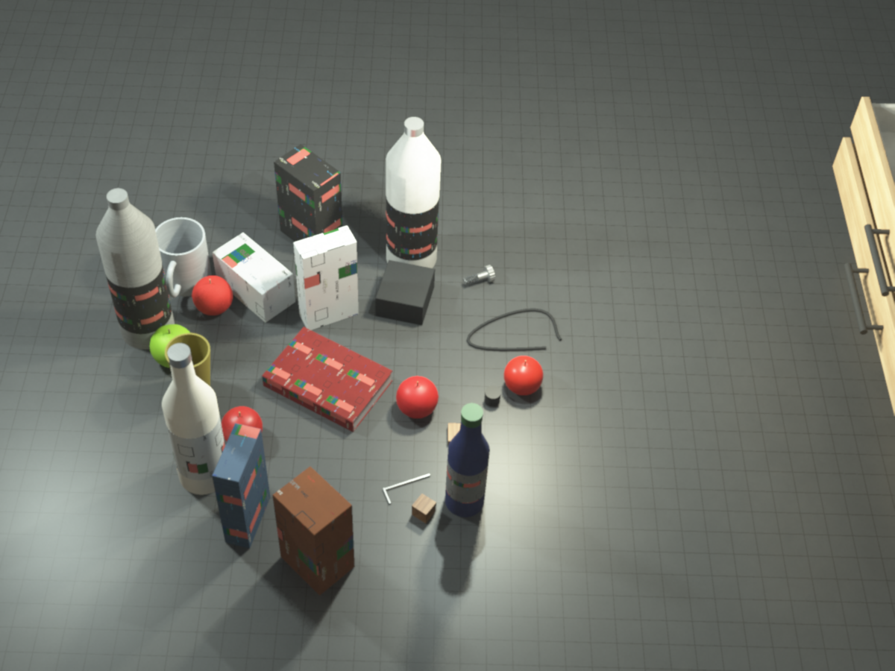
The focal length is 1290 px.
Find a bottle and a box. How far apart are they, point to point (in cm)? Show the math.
Bottle: at (468, 465), depth ≈ 183.0 cm
Box: at (405, 292), depth ≈ 214.8 cm
Offset in the image plane ≈ 27.4 cm
Depth offset = 214.8 - 183.0 = 31.8 cm
Straight-line distance = sqrt(offset in the image plane^2 + depth offset^2) = sqrt(27.4^2 + 31.8^2) = 42.0 cm
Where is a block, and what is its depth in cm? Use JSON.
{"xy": [424, 508], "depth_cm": 191.6}
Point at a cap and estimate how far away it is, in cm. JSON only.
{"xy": [492, 396], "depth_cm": 205.2}
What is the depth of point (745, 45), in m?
2.659
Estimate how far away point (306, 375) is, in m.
2.059
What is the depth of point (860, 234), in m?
2.016
